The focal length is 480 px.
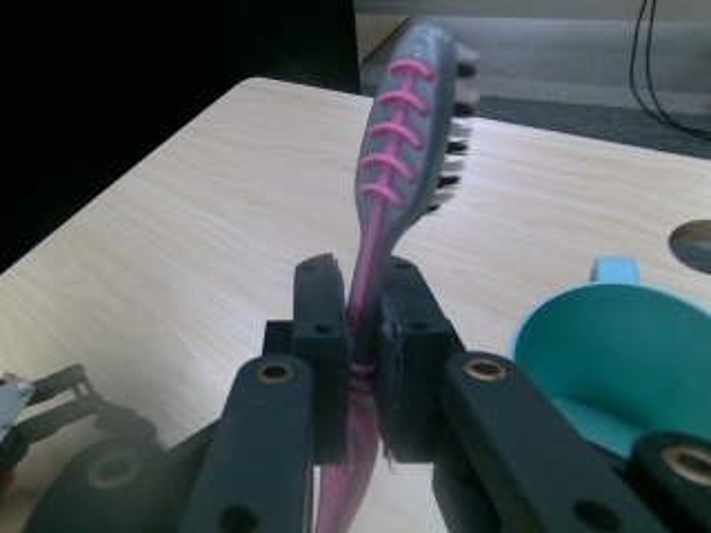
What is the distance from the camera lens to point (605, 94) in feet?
4.898

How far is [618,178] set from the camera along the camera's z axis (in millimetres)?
395

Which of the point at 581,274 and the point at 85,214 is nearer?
the point at 581,274

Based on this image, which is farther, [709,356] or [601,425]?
[601,425]

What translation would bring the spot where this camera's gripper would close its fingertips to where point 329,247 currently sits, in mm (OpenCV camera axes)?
(-21, -23, 298)

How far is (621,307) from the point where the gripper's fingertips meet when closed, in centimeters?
16.4

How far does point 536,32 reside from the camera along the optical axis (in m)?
1.658

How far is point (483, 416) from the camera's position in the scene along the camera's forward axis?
0.064 meters

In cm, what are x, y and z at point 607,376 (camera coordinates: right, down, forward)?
(12.5, 5.5, 25.3)

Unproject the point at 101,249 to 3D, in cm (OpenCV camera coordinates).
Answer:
(-26.5, -1.7, 47.9)

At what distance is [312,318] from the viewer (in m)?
0.084

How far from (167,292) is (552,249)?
0.316 metres

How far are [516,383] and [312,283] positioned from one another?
0.142ft

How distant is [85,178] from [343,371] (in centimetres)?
110.8

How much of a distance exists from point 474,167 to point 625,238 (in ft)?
0.443

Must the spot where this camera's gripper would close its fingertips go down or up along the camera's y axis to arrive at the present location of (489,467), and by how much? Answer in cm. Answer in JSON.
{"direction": "down", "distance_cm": 1.8}

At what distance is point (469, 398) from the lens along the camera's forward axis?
0.068 meters

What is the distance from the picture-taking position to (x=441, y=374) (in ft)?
0.267

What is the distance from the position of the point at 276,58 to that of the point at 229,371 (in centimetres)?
116.5

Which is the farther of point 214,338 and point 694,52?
point 694,52

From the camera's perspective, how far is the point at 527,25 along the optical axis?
1.682 metres

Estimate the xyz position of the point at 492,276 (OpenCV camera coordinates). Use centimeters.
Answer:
(9.7, 0.7, 35.9)

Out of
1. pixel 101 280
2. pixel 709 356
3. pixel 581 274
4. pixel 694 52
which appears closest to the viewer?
pixel 709 356

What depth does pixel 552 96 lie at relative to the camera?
157.1cm

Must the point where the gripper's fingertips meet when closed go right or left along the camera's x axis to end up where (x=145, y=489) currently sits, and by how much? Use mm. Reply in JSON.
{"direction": "left", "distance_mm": 22}

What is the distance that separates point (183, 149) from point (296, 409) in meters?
0.567

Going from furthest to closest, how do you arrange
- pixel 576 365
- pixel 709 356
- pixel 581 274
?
pixel 581 274, pixel 576 365, pixel 709 356
